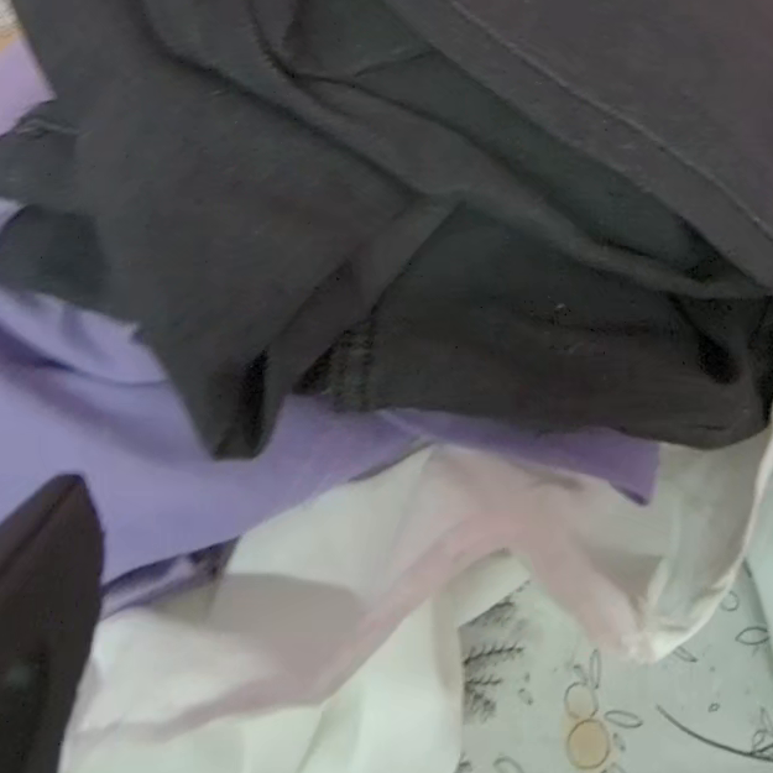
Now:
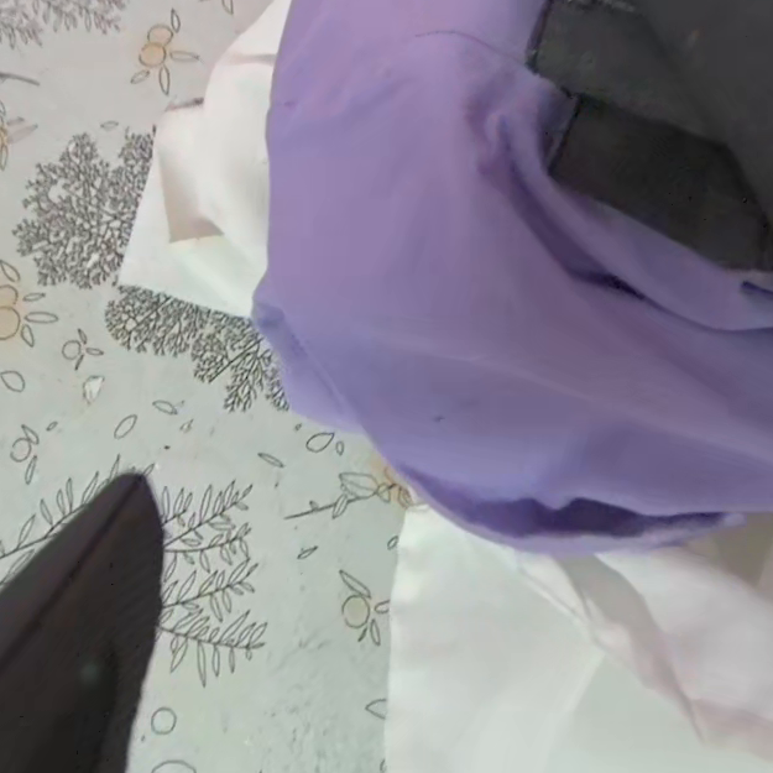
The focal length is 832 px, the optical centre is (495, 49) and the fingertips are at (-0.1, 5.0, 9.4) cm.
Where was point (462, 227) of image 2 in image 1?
out of view
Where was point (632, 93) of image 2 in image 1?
[55, 193]
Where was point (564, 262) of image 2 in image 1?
[3, 355]
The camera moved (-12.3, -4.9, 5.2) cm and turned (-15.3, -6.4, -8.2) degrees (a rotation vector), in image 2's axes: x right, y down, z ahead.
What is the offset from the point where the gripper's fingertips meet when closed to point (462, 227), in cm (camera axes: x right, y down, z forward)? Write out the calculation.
Same point in image 1: out of view, so can't triangulate
Estimated depth: about 18.7 cm
Right of the camera: about -0.8 cm
Down from the camera: about 3.7 cm
Offset = (right, down, depth) - fingertips = (-0.8, 3.7, 18.7) - (-0.1, 5.0, 9.4) = (-0.7, -1.3, 9.3) cm
Is that point where the fingertips would close? no
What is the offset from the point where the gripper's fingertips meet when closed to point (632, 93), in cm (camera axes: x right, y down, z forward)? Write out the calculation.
Same point in image 1: (55, 193)
Lens distortion: small
With the camera's turn undone = (55, 193) rotated by (15.3, 6.4, 8.2) degrees = (169, -86)
Disparity in x = 169 - 632 = -463 px
Pixels from centre = 169 - 495 = -326 px
Depth = (focal length * move right - pixels from centre * move ahead) / disparity = (832 * (-12.3) - (-326) * 5.2) / (-463) = (-10233.6 - (-1695.2)) / (-463) = -8538.4 / (-463) = 18.4 cm
Right of the camera = (x - centre x) * depth / focal length = (632 - 495) * 18.4 / 832 = 3.0 cm
Down from the camera = (y - centre y) * depth / focal length = (93 - 49) * 18.4 / 832 = 1.0 cm
Offset = (right, down, depth) - fingertips = (3.0, 1.0, 18.4) - (-0.1, 5.0, 9.4) = (3.1, -4.0, 9.0) cm
Is that point where the fingertips would close? no
